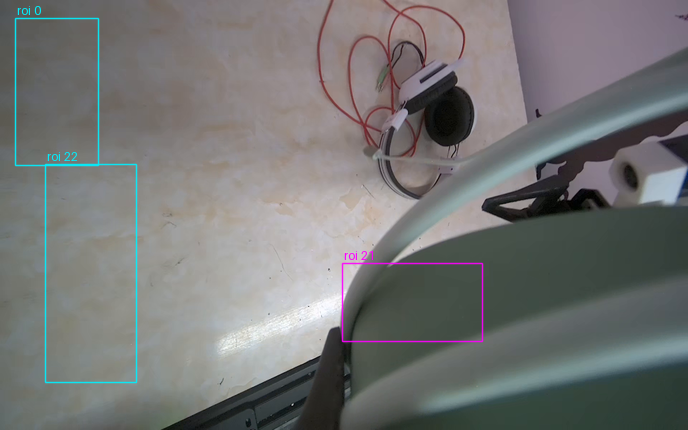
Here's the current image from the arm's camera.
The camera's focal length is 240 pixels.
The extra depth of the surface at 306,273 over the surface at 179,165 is 60 mm.
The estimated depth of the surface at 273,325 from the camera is 353 mm.
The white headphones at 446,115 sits 446 mm from the camera.
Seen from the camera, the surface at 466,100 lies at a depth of 411 mm.
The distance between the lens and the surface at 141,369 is 290 mm.
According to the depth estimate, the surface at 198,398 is 311 mm from the camera.
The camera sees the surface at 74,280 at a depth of 271 mm.
